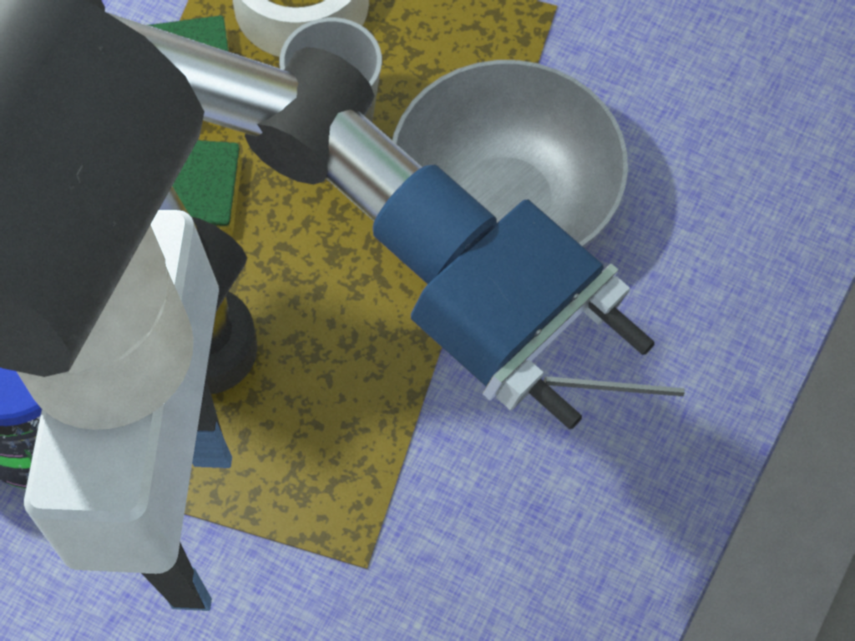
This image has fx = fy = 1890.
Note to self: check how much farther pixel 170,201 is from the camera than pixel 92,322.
approx. 1.7 feet
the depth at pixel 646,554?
approx. 4.0 feet
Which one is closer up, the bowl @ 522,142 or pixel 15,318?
pixel 15,318
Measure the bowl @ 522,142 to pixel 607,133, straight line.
approx. 0.2 feet
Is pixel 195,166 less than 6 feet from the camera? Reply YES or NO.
YES
